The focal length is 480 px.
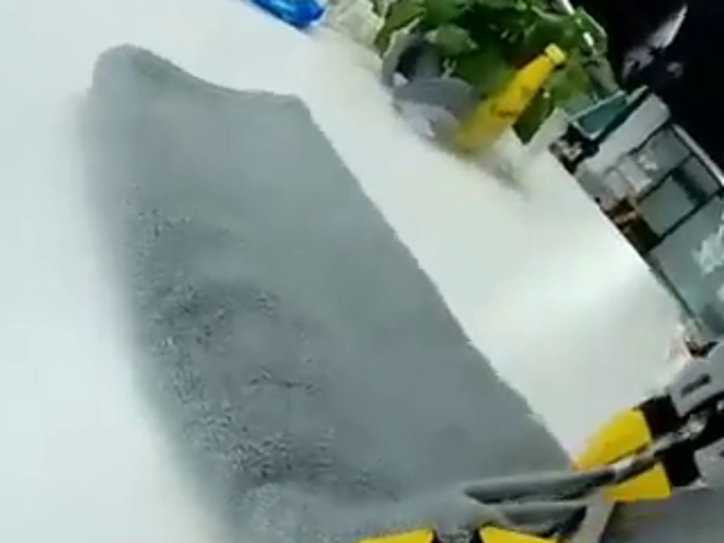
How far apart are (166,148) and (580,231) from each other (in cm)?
86.2

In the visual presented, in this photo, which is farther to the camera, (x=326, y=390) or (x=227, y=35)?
(x=227, y=35)

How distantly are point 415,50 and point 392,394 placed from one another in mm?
583

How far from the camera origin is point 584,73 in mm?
689

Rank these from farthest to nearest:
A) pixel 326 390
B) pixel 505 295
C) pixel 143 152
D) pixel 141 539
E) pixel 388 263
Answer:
pixel 505 295 > pixel 388 263 > pixel 143 152 > pixel 326 390 > pixel 141 539

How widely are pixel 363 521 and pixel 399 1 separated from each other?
27.93 inches

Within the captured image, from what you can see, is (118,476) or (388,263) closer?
(118,476)

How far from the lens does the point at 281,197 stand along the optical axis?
10.38 inches

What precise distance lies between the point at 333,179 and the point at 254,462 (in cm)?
21.4

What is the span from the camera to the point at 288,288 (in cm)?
21.3

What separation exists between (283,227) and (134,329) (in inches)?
4.18

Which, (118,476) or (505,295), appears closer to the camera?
(118,476)

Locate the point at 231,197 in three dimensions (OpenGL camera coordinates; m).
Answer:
(-0.066, 0.037, -0.232)

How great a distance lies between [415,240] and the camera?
364 millimetres

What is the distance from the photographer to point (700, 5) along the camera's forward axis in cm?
284.9

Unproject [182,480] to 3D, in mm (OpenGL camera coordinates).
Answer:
(-58, -60, -129)

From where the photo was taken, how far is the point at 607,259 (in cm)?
92.3

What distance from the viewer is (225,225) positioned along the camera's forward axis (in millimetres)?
215

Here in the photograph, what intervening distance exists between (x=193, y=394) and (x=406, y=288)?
159 mm

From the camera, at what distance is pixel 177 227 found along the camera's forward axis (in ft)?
0.637

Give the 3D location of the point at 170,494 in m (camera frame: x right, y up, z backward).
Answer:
(-0.060, -0.063, -0.123)

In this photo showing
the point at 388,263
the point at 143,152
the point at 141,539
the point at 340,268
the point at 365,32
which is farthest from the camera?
the point at 365,32

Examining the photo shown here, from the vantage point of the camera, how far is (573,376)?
38.1 centimetres
